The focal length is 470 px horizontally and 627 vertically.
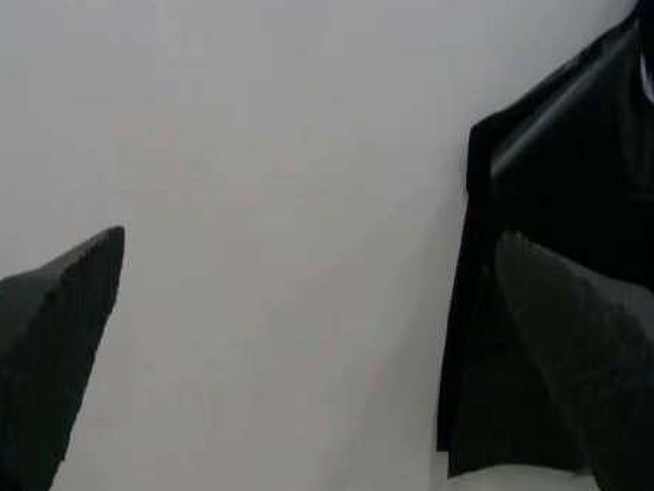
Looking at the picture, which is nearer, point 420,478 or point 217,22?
point 217,22

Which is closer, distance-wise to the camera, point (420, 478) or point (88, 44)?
point (88, 44)

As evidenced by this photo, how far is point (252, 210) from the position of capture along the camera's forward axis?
0.476 meters

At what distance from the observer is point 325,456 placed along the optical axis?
54.4 cm

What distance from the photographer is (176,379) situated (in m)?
0.509

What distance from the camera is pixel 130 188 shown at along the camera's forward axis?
460 millimetres

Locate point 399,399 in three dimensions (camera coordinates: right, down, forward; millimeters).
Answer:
(79, 128, 536)

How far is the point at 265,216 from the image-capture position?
47.8 centimetres

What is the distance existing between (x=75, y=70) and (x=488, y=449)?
508 mm

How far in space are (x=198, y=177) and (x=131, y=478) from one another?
28.4cm

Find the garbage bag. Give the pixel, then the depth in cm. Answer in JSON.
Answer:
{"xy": [622, 185], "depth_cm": 46.6}

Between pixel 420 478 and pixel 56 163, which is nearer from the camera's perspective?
pixel 56 163

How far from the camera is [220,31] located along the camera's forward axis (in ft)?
1.436

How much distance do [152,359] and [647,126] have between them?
50.9 cm

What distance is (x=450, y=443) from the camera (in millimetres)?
510

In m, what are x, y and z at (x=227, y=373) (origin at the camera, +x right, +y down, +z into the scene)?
(-0.109, 0.106, 0.512)

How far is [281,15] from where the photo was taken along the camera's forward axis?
0.440 meters

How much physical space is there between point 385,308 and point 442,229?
0.084 m
